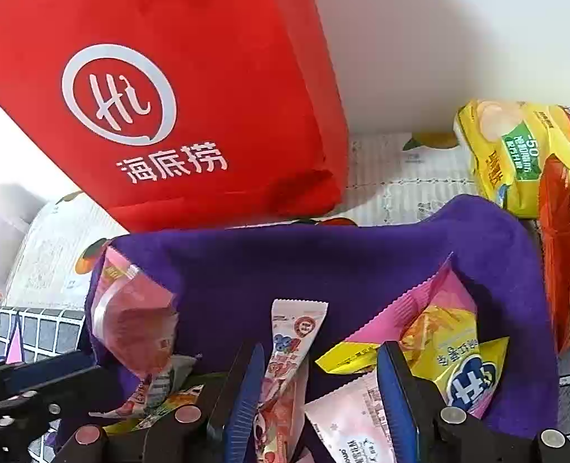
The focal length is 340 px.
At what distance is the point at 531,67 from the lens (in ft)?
0.762

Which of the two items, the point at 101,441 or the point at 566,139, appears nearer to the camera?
the point at 101,441

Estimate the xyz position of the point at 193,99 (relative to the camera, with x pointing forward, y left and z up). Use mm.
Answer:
(184, 54, 77)

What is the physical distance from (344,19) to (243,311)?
0.246 metres

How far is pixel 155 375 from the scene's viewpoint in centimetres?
17.9

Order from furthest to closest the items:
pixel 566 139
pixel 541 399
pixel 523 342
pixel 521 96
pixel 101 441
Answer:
1. pixel 521 96
2. pixel 566 139
3. pixel 523 342
4. pixel 541 399
5. pixel 101 441

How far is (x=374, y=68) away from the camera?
27.5 centimetres

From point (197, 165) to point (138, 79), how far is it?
0.078 meters

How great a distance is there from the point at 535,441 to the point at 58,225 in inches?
21.20

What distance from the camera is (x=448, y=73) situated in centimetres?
26.3

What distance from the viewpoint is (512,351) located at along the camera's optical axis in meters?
0.150

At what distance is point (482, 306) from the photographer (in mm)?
176

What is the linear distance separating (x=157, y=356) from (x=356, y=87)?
0.280 metres

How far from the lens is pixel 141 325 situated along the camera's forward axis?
21.0 centimetres

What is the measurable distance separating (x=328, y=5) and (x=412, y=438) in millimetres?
287

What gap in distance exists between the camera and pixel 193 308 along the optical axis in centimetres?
25.8

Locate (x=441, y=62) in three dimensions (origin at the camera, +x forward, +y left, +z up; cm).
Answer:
(25.6, -13.3, 15.5)

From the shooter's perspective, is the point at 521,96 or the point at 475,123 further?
the point at 521,96

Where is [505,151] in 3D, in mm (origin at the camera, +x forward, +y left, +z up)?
(202, -153, 60)

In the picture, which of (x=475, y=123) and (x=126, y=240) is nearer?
(x=475, y=123)

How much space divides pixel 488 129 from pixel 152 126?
23.9cm

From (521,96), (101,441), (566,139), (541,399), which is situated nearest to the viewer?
(101,441)

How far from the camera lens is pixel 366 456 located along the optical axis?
6.00 inches
